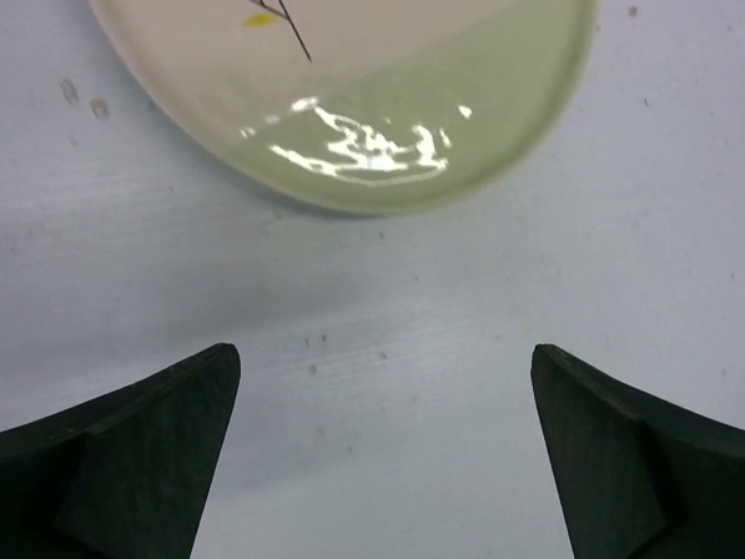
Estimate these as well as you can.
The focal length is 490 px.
fingertips to the plate at (373, 107), forward component along the approach axis only?
A: 21.7 centimetres
B: 10.5 centimetres
B
Tell me the sideways offset of the plate at (373, 107) relative to the end effector.
left: 0.6 centimetres
